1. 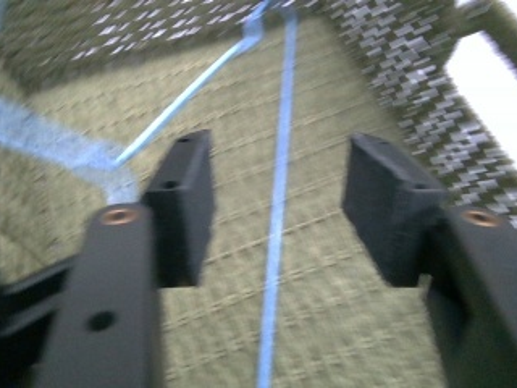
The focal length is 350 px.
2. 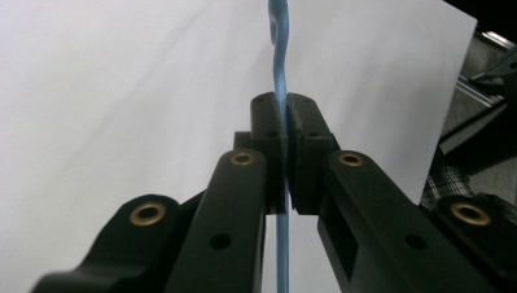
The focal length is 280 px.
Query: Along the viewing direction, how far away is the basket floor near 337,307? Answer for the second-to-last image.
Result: I'd estimate 203 mm.
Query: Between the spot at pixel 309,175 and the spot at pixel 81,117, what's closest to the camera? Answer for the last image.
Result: The spot at pixel 309,175, it seems.
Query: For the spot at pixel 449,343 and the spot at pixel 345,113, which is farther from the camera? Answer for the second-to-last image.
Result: The spot at pixel 345,113 is the farther one.
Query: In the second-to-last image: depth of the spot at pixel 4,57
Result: It's 251 mm away.
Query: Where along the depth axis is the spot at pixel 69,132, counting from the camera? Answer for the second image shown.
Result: It's about 258 mm away.
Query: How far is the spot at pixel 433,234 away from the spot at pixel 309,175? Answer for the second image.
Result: About 39 mm apart.
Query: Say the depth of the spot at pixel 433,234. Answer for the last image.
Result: I'd say 56 mm.
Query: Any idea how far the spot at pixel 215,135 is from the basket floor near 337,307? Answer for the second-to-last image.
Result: Estimated: 141 mm.
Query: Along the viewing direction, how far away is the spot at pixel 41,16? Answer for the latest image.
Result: I'd say 292 mm.
